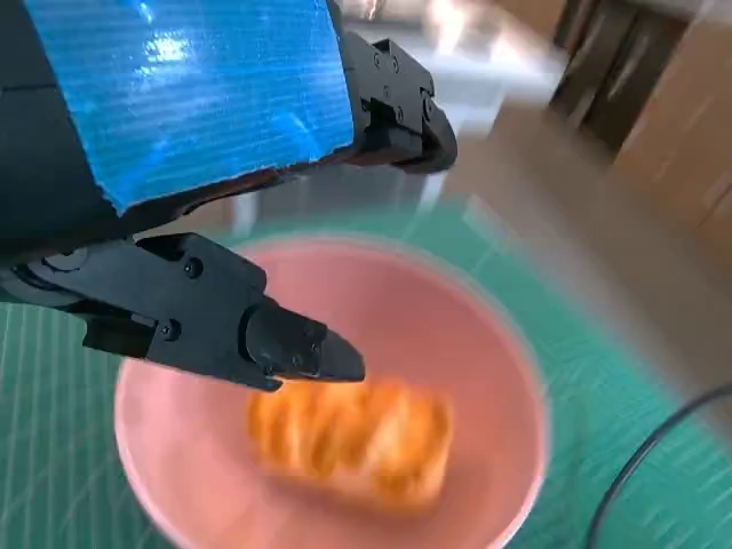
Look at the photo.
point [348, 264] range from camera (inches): 10.2
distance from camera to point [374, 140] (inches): 4.6
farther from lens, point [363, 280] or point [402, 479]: point [363, 280]
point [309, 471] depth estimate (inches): 8.1
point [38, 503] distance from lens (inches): 9.1
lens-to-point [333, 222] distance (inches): 17.6
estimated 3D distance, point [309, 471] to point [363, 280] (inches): 4.2
